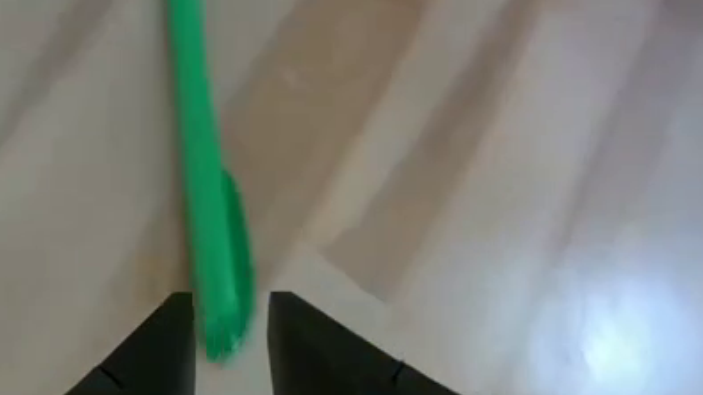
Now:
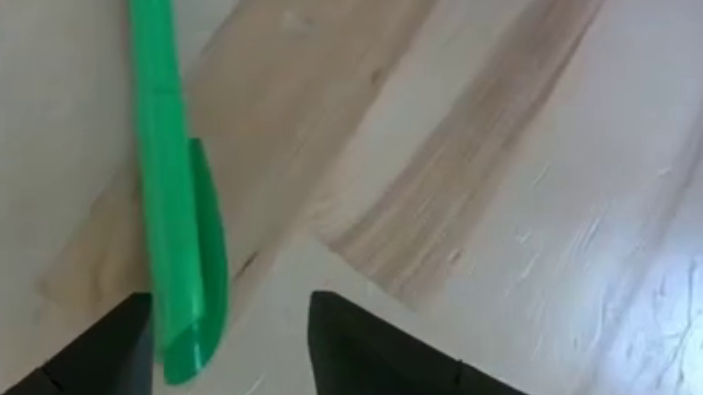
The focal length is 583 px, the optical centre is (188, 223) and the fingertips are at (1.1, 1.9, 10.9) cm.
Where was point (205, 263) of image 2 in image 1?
[236, 268]
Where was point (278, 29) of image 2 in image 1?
[284, 86]
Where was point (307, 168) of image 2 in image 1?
[307, 194]
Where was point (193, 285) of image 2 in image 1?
[227, 283]
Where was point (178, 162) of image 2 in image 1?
[214, 187]
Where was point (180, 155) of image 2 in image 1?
[216, 182]
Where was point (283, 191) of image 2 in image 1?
[290, 212]
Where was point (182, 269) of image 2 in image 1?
[218, 271]
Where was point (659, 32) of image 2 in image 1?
[556, 92]
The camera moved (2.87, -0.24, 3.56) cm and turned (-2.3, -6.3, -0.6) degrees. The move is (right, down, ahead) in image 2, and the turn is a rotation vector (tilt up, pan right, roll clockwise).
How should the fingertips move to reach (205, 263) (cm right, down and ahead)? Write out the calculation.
Match in image 1: (236, 268)
Lens distortion: small
With the camera's turn undone = (236, 268) rotated by (2.3, 6.3, 0.6) degrees = (301, 246)
Parallax in x = 301 − 205 = 96 px
Pixels from centre = 301 − 188 = 113 px
Depth = (focal length × move right − pixels from centre × move ahead) ÷ parallax = (583 × 2.87 − 113 × 3.56) ÷ 96 = (1673.21 − 402.28) ÷ 96 = 1270.93 ÷ 96 = 13.2 cm
Right of the camera = (x − centre x) × depth ÷ focal length = (205 − 188) × 13.2 ÷ 583 = 0.4 cm
Down from the camera = (y − centre y) × depth ÷ focal length = (263 − 223) × 13.2 ÷ 583 = 0.9 cm
From the fingertips = (right, down, depth) − fingertips = (0.4, 0.9, 13.2) − (1.1, 1.9, 10.9) = (-0.7, -1.0, 2.3) cm
Between the fingers? no
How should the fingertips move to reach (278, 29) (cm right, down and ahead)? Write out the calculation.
Match in image 1: (284, 86)
Lens distortion: small
With the camera's turn undone = (284, 86) rotated by (2.3, 6.3, 0.6) degrees = (354, 59)
Parallax in x = 354 − 278 = 76 px
Pixels from centre = 354 − 188 = 166 px
Depth = (focal length × move right − pixels from centre × move ahead) ÷ parallax = (583 × 2.87 − 166 × 3.56) ÷ 76 = (1673.21 − 590.96) ÷ 76 = 1082.25 ÷ 76 = 14.2 cm
Right of the camera = (x − centre x) × depth ÷ focal length = (278 − 188) × 14.2 ÷ 583 = 2.2 cm
Down from the camera = (y − centre y) × depth ÷ focal length = (29 − 223) × 14.2 ÷ 583 = -4.7 cm
From the fingertips = (right, down, depth) − fingertips = (2.2, -4.7, 14.2) − (1.1, 1.9, 10.9) = (1.1, -6.6, 3.3) cm
Between the fingers? no
